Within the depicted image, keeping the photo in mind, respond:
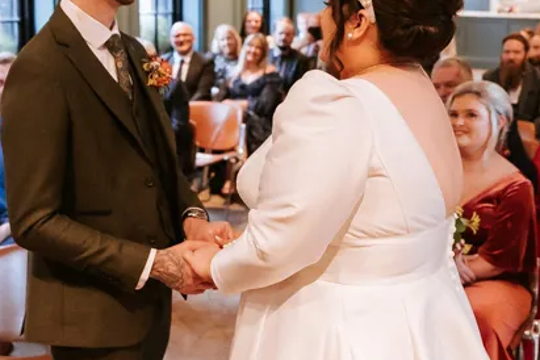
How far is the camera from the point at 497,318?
3.02 meters

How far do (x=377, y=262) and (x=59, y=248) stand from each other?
705 mm

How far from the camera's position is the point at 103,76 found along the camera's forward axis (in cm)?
206

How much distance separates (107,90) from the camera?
2.06 metres

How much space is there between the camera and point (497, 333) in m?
2.98

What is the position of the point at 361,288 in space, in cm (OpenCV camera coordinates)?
(18, 21, 180)

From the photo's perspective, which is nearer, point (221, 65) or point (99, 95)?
point (99, 95)

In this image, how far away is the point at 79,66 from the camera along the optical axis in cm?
203

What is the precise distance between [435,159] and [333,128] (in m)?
0.25

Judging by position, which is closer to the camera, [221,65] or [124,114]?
[124,114]

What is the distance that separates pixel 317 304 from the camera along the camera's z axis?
1.82m

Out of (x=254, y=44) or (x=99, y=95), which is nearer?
(x=99, y=95)

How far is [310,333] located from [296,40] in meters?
6.90

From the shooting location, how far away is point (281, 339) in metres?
1.84

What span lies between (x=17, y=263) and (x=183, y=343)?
1.39 meters

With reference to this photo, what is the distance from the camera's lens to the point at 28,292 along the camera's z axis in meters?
2.13

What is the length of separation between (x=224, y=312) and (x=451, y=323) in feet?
9.60

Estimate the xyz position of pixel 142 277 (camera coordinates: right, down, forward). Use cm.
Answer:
(-28, 22, 203)

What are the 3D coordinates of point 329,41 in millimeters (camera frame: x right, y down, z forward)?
(122, -286, 1846)

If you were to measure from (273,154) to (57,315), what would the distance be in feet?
2.32

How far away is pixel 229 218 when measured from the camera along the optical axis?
6.35 meters
